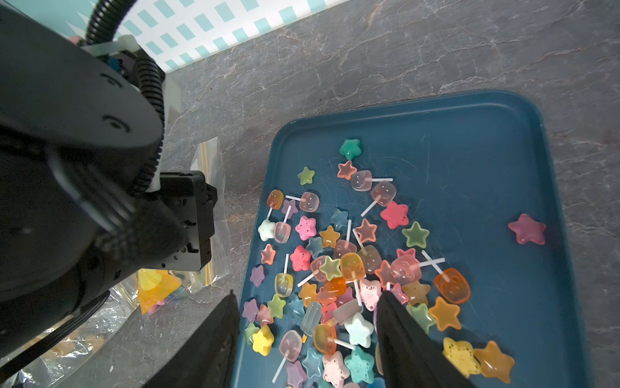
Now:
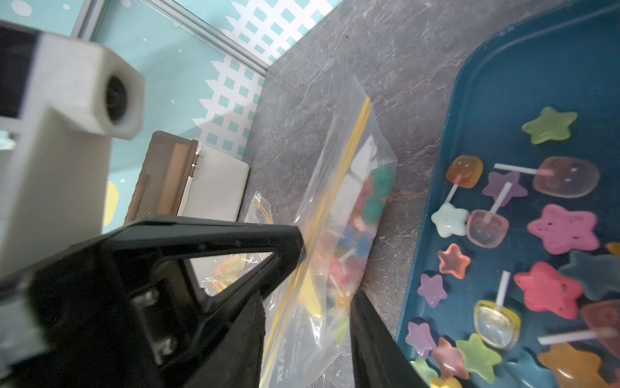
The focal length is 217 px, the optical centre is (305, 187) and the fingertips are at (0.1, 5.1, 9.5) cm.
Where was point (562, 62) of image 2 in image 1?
[311, 145]
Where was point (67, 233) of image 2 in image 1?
out of view
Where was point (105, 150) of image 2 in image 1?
out of view
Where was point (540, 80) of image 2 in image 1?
[304, 152]
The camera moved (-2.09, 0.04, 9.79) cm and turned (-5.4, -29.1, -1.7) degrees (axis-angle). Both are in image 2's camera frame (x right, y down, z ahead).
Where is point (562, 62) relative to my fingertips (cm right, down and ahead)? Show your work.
Match in image 1: (311, 145)
Lens distortion: small
Corrected for the turn = (311, 145) rotated by (5.4, 29.1, 1.7) degrees = (438, 116)
Disparity in x = 438 - 562 = -124 px
Pixels from centre = 438 - 305 = 133 px
Depth = (focal length * move right - pixels from centre * move ahead) / disparity = (217 * (-2.09) - 133 * 9.79) / (-124) = (-453.53 - 1302.07) / (-124) = -1755.6 / (-124) = 14.2 cm
Right of the camera: about 16.9 cm
Down from the camera: about -7.7 cm
Offset = (right, down, depth) - fingertips = (16.9, -7.7, 14.2) - (0.1, 5.1, 9.5) = (16.8, -12.8, 4.7) cm
If I closed now, would that point be between the fingertips? no
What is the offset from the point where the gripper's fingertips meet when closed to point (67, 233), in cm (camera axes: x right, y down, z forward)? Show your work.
Match in image 1: out of view, so can't triangulate
Depth by eye: about 9.5 cm
Right of the camera = (x - centre x) * depth / focal length = (67 - 305) * 9.5 / 217 = -10.4 cm
Down from the camera = (y - centre y) * depth / focal length = (233 - 187) * 9.5 / 217 = 2.0 cm
Offset = (right, down, depth) - fingertips = (-10.4, 2.0, 9.5) - (0.1, 5.1, 9.5) = (-10.5, -3.1, 0.0) cm
If I closed now, would that point be between the fingertips? no
